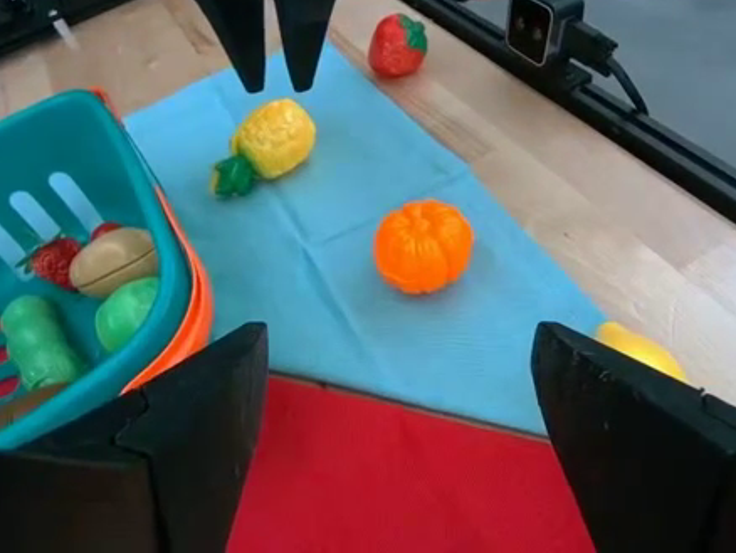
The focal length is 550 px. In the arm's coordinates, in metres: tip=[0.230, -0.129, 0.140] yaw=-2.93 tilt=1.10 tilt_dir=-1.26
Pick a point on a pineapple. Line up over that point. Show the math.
Pineapple: at (268, 136)
Going straight down, the gripper lands at: (451, 548)
Error right in the picture ≈ -0.087 m
Error up in the picture ≈ 0.239 m
Picture right, in the arm's axes = (cos(yaw), sin(yaw)) = (cos(-2.93), sin(-2.93)) = (-0.978, -0.210)
Picture up, in the arm's axes = (-sin(yaw), cos(yaw)) = (0.210, -0.978)
Move = error right × picture right + error up × picture up = -0.087 × (-0.978, -0.210) + 0.239 × (0.210, -0.978) = (0.135, -0.215) m
Goal = tip + move = (0.230, -0.129) + (0.135, -0.215) = (0.365, -0.344) m
Length of the move = √(0.135² + (-0.215)²) = 0.254 m
Lined up to begin with (within 0.02 m)? 0.254 ≥ 0.02, so no
